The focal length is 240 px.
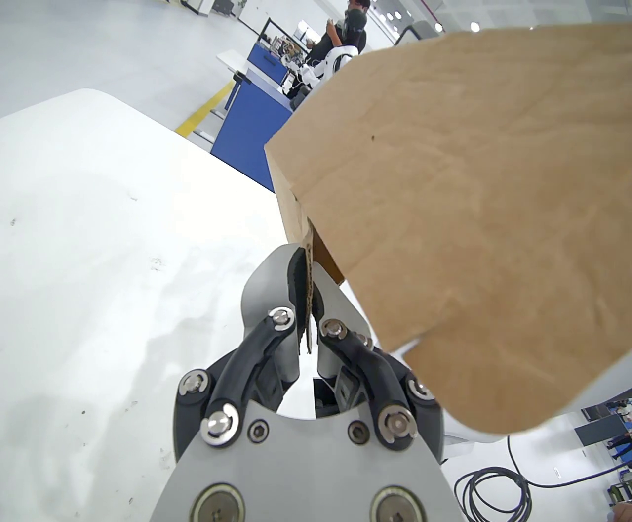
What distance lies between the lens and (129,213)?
0.367 meters

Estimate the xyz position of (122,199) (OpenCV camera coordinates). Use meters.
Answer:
(-0.303, -0.111, 0.373)

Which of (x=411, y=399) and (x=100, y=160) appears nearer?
(x=411, y=399)

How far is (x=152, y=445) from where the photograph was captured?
22.1 centimetres

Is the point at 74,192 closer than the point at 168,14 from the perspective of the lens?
Yes

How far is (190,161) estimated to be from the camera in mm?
550

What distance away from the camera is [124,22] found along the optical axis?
8.656 ft

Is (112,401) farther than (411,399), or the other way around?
(112,401)

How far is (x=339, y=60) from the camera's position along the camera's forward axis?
1.860 metres

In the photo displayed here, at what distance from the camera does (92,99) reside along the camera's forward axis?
1.528 ft

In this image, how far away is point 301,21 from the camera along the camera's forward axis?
5.348m

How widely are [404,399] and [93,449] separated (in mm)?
283

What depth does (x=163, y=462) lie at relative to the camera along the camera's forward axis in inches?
8.58

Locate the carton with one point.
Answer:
[468, 223]

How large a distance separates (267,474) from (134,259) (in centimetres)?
36.8

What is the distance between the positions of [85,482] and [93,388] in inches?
3.15

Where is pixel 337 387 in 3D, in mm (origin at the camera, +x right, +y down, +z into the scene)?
(12, 46, 90)

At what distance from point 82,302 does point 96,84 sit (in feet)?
7.823
